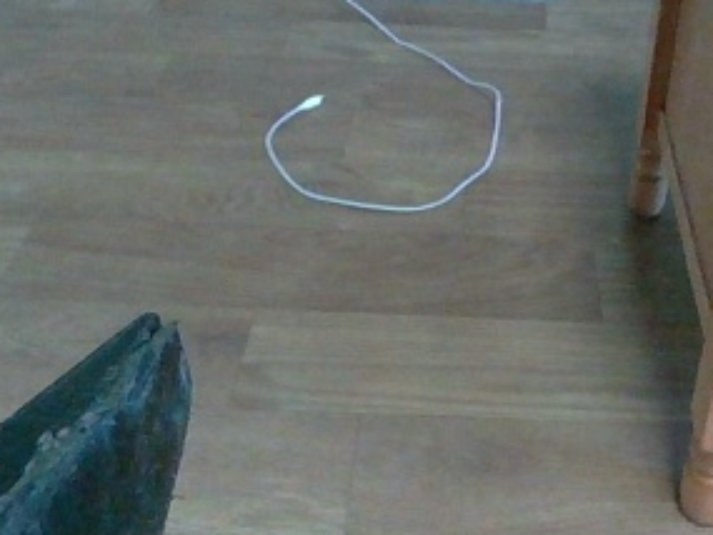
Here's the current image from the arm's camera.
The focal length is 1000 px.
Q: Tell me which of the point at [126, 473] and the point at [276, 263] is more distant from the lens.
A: The point at [276, 263].
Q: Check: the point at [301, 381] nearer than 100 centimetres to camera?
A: Yes.
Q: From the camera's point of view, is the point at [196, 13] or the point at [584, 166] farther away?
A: The point at [196, 13].
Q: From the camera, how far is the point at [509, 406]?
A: ~79.2 centimetres.
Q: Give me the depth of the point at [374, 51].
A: ~125.5 centimetres.
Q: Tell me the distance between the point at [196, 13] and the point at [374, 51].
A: ~26.7 centimetres.
